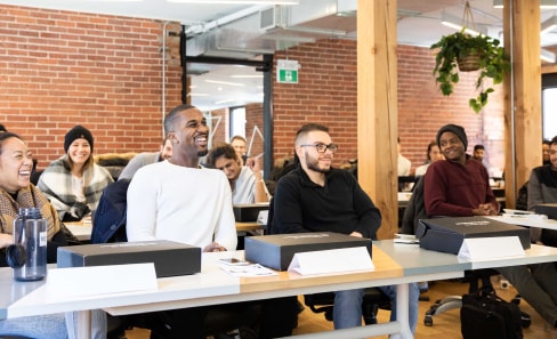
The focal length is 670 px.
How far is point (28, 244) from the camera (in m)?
2.078
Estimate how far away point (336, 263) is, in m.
2.094
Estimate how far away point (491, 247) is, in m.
2.422
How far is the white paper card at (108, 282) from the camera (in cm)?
176.6
